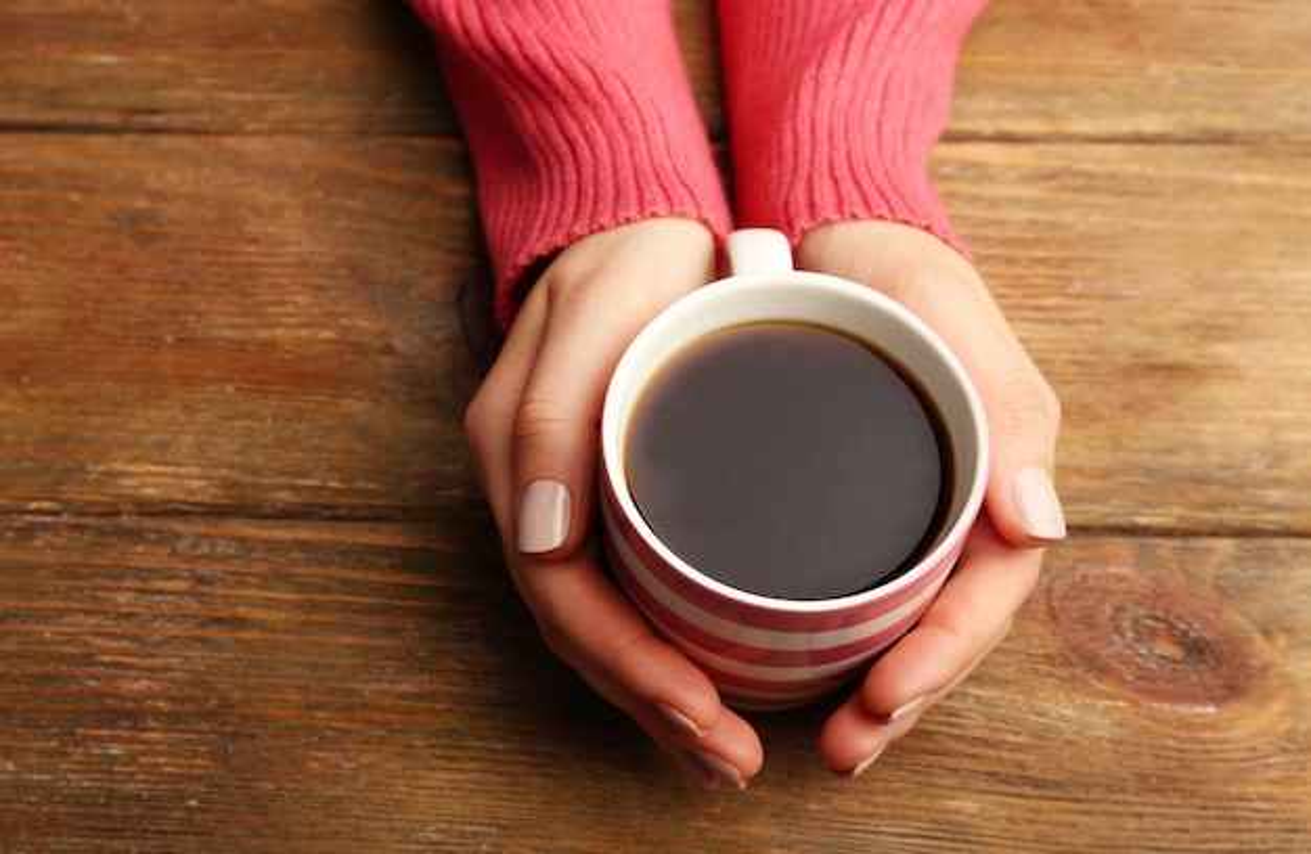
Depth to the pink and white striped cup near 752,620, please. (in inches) 15.9 inches
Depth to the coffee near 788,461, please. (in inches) 17.0 inches
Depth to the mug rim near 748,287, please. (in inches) 17.2 inches
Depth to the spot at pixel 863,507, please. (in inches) 16.9 inches
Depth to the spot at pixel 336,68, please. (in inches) 23.9 inches
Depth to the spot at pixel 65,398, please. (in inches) 21.4 inches
